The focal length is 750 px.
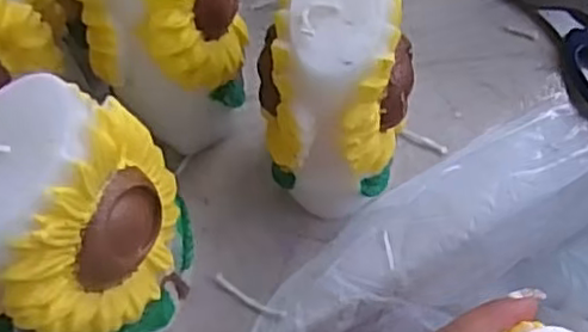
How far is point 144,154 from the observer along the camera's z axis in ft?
0.833

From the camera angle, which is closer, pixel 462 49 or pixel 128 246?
pixel 128 246

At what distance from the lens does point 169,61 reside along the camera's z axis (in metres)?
0.275

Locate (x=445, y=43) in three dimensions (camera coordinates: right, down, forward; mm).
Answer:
(71, -57, 346)

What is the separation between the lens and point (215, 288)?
298mm

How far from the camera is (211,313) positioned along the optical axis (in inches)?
11.55

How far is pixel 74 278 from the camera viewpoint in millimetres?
234

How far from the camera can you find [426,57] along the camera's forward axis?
0.344 metres

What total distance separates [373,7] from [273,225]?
106 mm

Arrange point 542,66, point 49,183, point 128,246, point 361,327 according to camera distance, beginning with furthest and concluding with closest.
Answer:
point 542,66 > point 361,327 > point 128,246 > point 49,183

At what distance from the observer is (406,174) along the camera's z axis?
1.025 feet

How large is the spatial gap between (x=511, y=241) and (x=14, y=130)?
195 millimetres

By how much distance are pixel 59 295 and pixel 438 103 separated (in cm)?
17.7

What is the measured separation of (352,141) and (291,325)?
0.083 m

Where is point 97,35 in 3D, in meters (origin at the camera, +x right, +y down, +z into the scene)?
(-0.064, -0.043, 0.272)

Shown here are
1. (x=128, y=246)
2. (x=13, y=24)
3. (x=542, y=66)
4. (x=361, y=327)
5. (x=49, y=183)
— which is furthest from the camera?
(x=542, y=66)

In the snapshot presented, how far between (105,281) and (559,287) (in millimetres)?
433

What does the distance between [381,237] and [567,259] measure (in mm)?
322

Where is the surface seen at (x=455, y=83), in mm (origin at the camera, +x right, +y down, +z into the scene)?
(73, -38, 335)

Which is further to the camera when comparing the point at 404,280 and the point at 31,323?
the point at 404,280

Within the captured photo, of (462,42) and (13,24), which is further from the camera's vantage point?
(462,42)

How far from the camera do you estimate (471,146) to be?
316 millimetres

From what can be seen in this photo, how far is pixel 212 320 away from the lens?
29.2 cm
